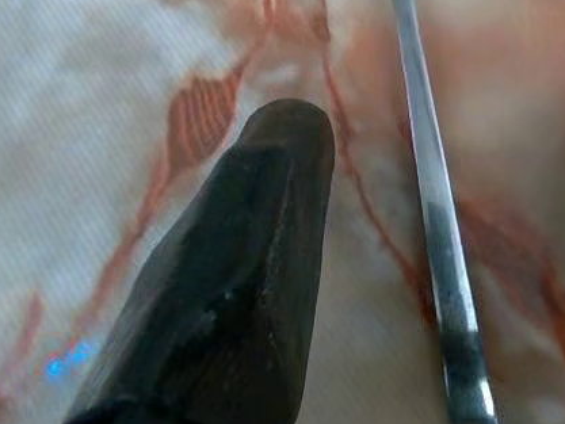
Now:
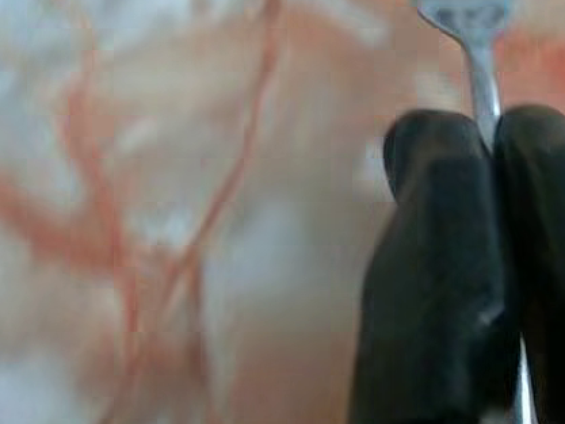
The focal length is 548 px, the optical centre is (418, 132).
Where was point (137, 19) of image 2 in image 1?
out of view
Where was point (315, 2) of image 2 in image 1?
out of view
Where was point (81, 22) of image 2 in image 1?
out of view
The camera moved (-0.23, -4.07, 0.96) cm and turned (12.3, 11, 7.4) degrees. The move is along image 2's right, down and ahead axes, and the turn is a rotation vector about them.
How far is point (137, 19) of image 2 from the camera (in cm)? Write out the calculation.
In image 1: out of view, so can't triangulate
Depth by eye ≈ 16.5 cm
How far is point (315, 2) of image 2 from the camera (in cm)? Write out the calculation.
In image 1: out of view, so can't triangulate
Depth by eye ≈ 17.3 cm
